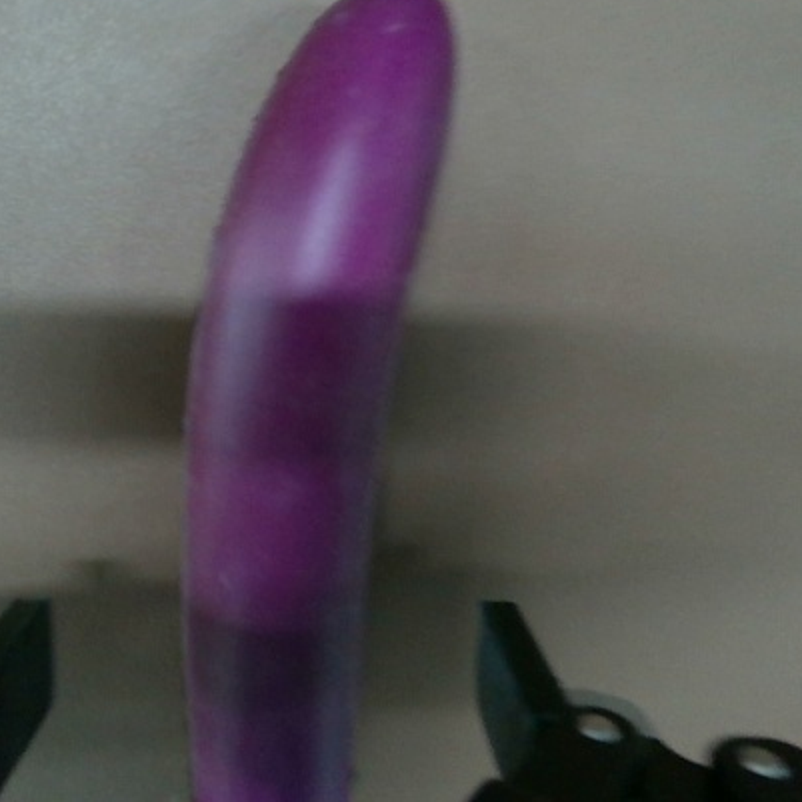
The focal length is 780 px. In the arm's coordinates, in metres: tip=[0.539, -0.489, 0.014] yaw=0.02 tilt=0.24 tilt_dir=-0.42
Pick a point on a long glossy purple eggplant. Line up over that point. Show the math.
Long glossy purple eggplant: pixel (337, 177)
Spot straight below the gripper: (265, 623)
Gap right in the image ≈ 0.010 m
Gap up in the image ≈ 0.092 m
Image right, in the arm's axes = (cos(yaw), sin(yaw)) = (cos(0.02), sin(0.02)) = (1.000, 0.020)
Image up, in the arm's axes = (-sin(yaw), cos(yaw)) = (-0.020, 1.000)
Move = gap right × image right + gap up × image up = 0.010 × (1.000, 0.020) + 0.092 × (-0.020, 1.000) = (0.008, 0.092) m
New position = tip + move = (0.539, -0.489) + (0.008, 0.092) = (0.547, -0.397) m
Distance to move = √(0.008² + 0.092²) = 0.092 m
Lined up to begin with (within 0.02 m)? 0.092 ≥ 0.02, so no
